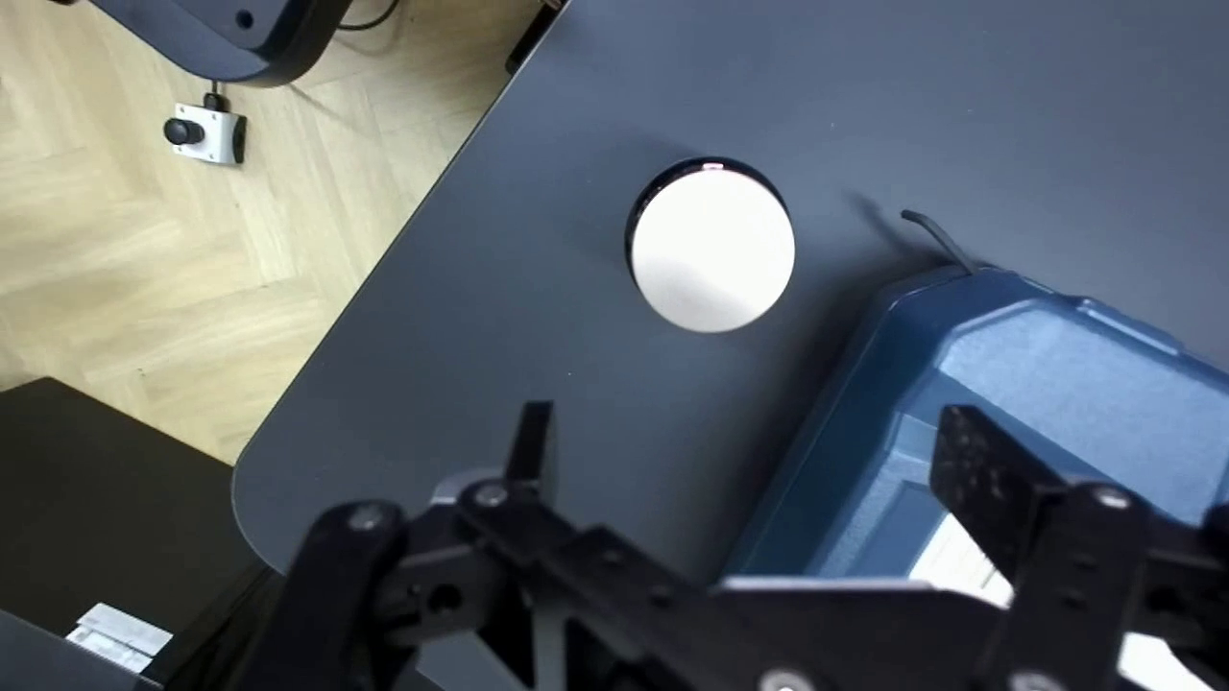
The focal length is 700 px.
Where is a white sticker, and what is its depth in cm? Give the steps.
Pixel: (117, 625)
Edges: (87, 612), (163, 646)
Apparent span = sqrt((163 - 87)^2 + (646 - 612)^2) = 83 px
True span ≈ 10.2 cm
Distance from the camera = focal length * true span / apparent span = 700 * 10.2 / 83 = 86.0 cm
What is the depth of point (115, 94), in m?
1.084
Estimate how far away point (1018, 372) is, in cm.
26.6
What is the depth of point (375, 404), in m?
0.385
